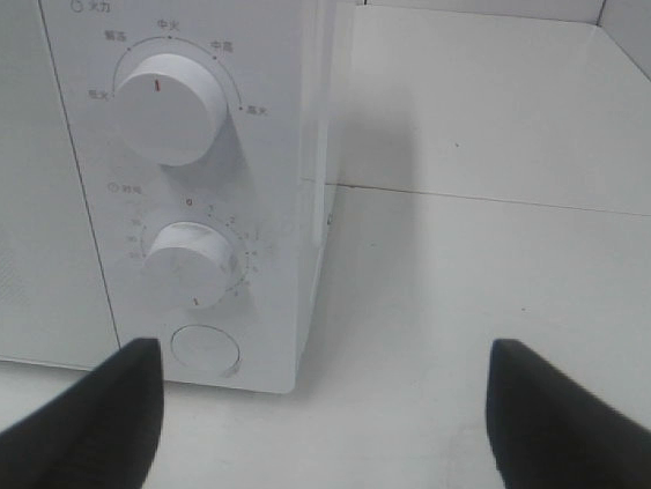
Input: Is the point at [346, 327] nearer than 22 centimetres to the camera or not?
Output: No.
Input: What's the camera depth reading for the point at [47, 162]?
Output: Around 24.3 centimetres.
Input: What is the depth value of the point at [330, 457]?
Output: Around 30.5 centimetres.
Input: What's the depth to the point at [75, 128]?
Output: Around 23.1 centimetres.
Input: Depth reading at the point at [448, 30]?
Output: Around 92.5 centimetres.
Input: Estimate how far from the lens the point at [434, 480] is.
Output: Around 29.7 centimetres.
